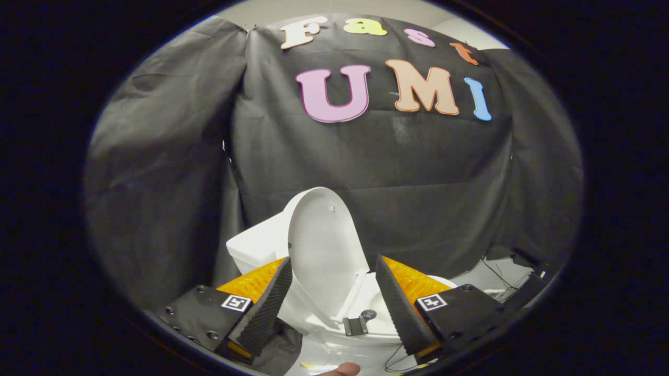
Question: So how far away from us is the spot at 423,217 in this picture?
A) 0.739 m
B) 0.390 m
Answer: A) 0.739 m

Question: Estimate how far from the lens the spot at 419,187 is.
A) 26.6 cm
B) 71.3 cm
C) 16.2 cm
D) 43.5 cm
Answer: B) 71.3 cm

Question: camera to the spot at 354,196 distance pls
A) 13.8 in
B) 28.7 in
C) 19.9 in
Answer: B) 28.7 in

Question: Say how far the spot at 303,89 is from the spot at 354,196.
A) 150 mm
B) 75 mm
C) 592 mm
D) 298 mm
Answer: C) 592 mm

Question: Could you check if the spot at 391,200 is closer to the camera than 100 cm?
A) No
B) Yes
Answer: B) Yes

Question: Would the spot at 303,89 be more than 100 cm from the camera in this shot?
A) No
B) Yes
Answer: A) No

